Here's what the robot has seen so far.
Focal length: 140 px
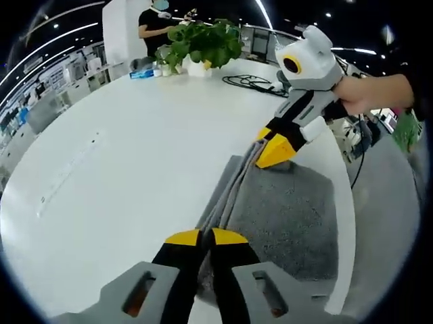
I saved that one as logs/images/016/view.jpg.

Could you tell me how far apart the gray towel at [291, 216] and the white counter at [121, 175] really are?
244 mm
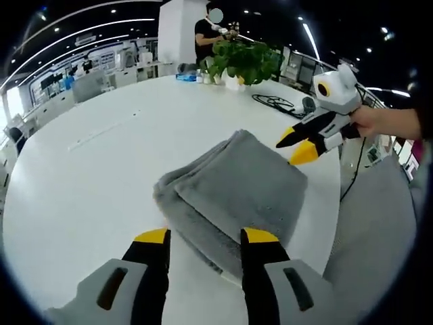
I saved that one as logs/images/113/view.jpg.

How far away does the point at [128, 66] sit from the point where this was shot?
2192 mm
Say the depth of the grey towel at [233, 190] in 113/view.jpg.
172 mm
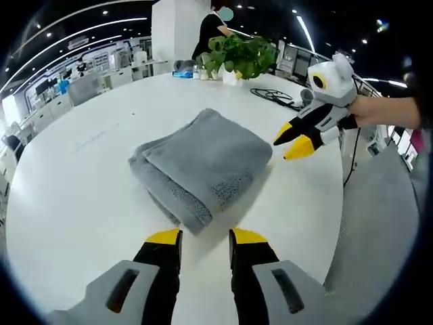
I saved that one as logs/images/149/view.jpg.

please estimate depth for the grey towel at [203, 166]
184 mm
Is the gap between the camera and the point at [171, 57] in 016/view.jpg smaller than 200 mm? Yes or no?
no
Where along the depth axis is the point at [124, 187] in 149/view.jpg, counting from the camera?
198 mm
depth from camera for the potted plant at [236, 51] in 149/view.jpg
486 mm
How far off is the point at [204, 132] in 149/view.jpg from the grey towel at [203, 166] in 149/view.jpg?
75 mm
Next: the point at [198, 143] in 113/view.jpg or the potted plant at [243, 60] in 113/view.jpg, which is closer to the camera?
the point at [198, 143] in 113/view.jpg
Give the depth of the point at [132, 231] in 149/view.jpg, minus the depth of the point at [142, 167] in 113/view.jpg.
-83 mm
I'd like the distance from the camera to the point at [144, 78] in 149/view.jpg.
790 mm
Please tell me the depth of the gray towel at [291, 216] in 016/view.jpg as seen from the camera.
136 mm
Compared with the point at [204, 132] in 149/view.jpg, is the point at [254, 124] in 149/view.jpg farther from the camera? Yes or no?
yes
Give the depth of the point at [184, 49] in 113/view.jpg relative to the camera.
2153 mm
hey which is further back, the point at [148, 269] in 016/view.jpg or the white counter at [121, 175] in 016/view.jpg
the white counter at [121, 175] in 016/view.jpg
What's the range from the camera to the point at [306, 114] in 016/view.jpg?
130 mm
